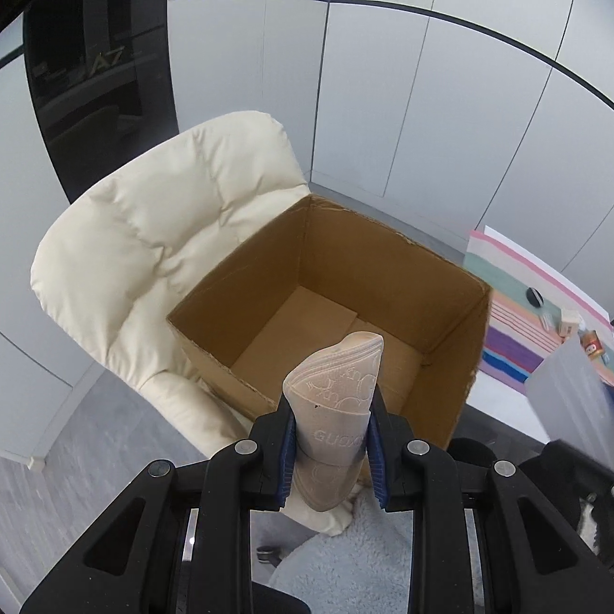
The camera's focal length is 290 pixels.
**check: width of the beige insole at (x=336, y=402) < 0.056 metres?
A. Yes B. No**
A. Yes

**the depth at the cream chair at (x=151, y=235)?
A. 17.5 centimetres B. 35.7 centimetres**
B. 35.7 centimetres

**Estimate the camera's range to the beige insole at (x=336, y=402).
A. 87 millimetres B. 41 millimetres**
A. 87 millimetres

